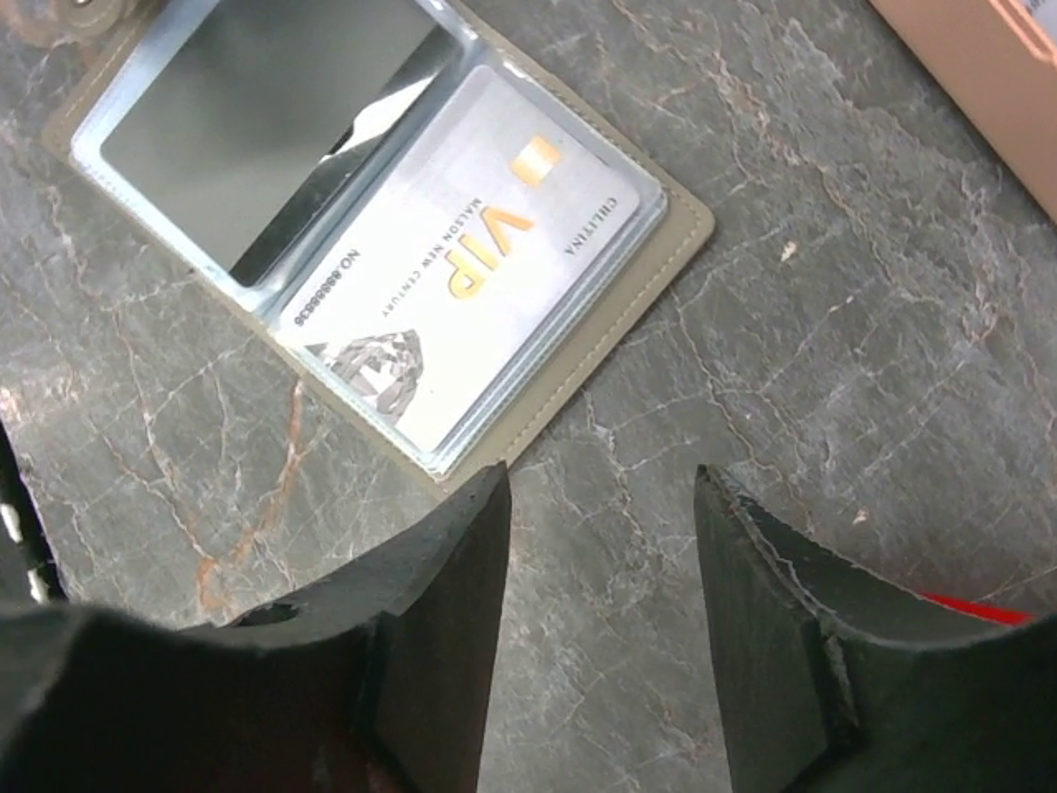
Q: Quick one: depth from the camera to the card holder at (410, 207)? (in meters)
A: 0.183 meters
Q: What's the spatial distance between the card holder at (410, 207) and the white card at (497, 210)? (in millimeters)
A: 23 millimeters
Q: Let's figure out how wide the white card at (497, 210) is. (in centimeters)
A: 5.5 centimeters
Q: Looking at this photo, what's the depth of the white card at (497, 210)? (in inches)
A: 7.1 inches
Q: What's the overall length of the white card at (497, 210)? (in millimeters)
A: 85 millimeters
